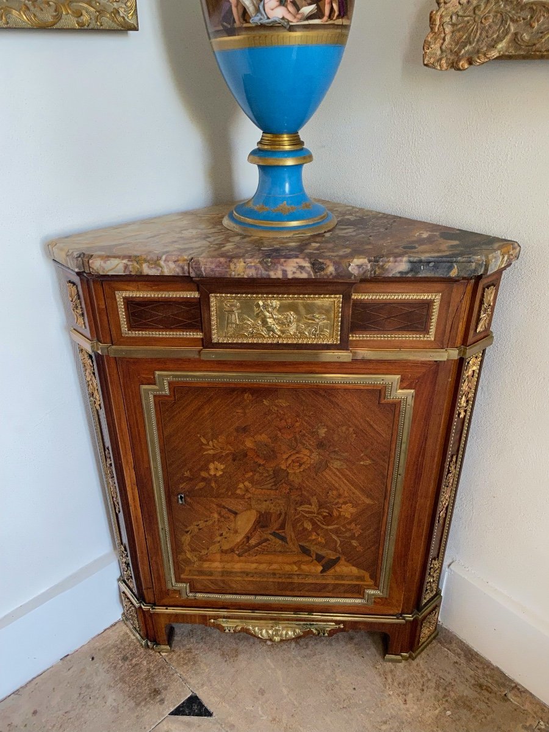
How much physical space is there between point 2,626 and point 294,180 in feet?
3.88

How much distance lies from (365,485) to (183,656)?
681 mm

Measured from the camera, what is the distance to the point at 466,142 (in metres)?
1.02

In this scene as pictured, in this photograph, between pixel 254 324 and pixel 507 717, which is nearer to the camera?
pixel 254 324

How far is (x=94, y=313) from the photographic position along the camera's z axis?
0.94 meters

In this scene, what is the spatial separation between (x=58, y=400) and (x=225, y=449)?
1.39 feet

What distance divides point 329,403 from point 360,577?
445mm

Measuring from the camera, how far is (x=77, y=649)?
1350mm

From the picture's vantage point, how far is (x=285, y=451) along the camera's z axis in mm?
1048

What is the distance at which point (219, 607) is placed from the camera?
1.24 m

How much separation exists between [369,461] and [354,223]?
48 cm

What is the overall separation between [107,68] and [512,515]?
1.28 m

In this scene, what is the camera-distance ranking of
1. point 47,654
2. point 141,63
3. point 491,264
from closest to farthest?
1. point 491,264
2. point 141,63
3. point 47,654

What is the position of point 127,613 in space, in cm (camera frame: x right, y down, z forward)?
(-39, 66, 139)

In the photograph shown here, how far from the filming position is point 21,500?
1.19 metres

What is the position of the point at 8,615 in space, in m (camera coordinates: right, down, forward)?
(-0.63, 0.59, 1.23)

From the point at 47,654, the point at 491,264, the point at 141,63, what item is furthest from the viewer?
the point at 47,654

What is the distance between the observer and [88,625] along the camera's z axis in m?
1.36

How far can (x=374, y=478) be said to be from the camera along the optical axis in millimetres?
1062

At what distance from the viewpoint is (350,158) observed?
122cm

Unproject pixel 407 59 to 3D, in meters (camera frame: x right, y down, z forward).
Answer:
(0.26, -0.61, 1.05)

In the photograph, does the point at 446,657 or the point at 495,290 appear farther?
the point at 446,657

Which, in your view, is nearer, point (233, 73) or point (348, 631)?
point (233, 73)
